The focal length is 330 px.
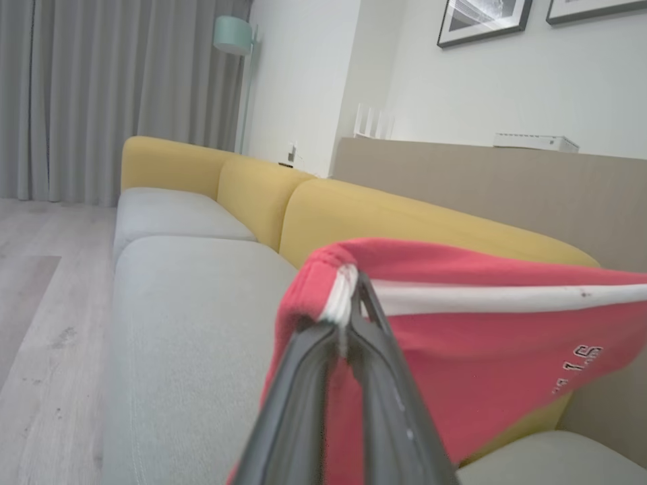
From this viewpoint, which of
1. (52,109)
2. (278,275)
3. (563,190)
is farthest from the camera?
(52,109)

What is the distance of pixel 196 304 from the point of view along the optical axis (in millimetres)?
771

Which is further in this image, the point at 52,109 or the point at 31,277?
the point at 52,109

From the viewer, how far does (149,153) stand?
2.35 meters

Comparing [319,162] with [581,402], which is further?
[319,162]

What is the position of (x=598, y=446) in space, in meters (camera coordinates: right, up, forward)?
(0.503, -0.374, 0.536)

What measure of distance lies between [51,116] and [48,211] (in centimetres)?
80.4

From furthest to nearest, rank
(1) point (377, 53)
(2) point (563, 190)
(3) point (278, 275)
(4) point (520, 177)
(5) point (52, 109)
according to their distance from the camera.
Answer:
(5) point (52, 109)
(1) point (377, 53)
(3) point (278, 275)
(4) point (520, 177)
(2) point (563, 190)

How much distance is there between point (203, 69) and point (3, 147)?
1.71m

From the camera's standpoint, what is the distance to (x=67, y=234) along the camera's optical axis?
212.5 cm

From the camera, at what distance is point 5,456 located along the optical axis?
2.299 ft

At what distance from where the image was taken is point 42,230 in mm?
2087

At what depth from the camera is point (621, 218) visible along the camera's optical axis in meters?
0.69

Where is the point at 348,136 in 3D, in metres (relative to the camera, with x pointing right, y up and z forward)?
(0.140, 0.571, 1.793)

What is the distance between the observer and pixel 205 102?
3.23 m

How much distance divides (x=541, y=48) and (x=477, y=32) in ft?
0.98

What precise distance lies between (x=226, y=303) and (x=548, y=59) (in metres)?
1.32

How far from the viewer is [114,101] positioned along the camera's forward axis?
2882 mm

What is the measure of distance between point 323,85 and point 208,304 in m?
1.54

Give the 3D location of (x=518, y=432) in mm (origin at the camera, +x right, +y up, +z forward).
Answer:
(384, -374, 598)

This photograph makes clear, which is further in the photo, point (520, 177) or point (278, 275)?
point (278, 275)

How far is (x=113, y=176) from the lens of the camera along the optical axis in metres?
3.02

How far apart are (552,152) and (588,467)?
72.7 centimetres
